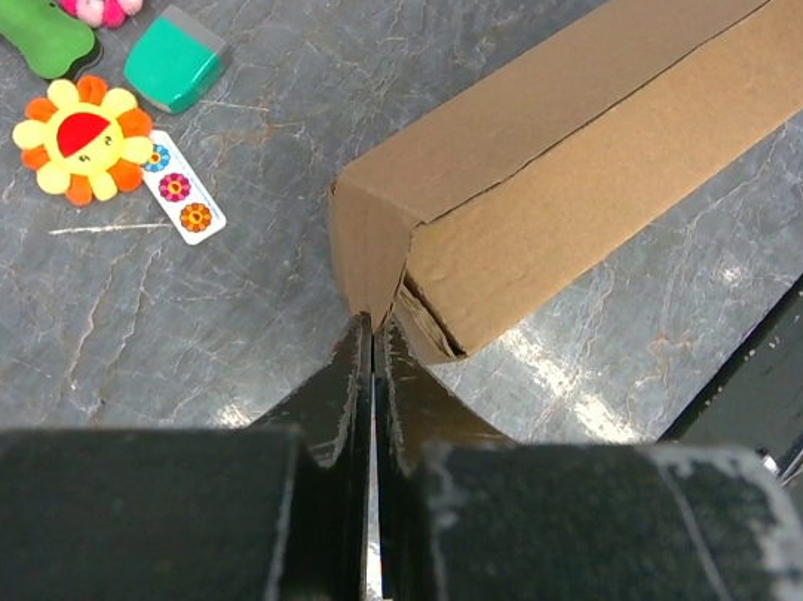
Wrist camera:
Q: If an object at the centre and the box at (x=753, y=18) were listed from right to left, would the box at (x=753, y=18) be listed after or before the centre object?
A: before
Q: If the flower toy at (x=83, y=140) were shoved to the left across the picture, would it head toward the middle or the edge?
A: the edge
